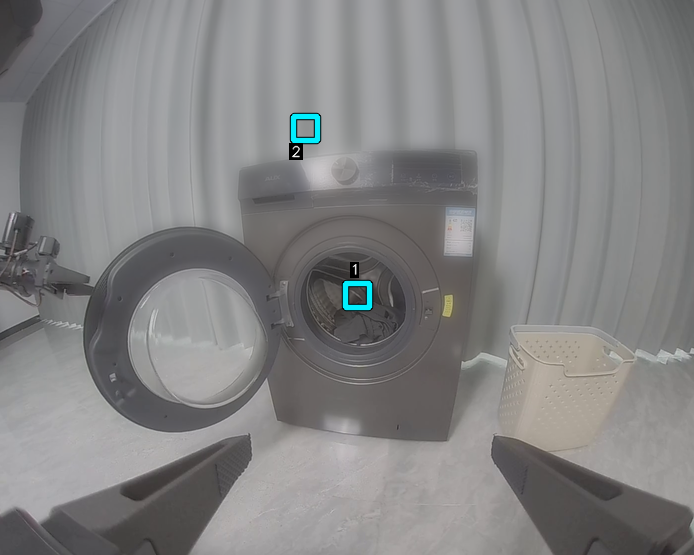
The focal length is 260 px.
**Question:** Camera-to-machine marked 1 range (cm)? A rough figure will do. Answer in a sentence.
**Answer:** Looking through the camera, the machine marked 1 is about 93 cm away.

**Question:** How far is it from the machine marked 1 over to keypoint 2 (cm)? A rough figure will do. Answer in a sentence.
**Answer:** A straight line from the machine marked 1 to keypoint 2 would be 78 cm long.

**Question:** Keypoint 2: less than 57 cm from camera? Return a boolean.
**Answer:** False

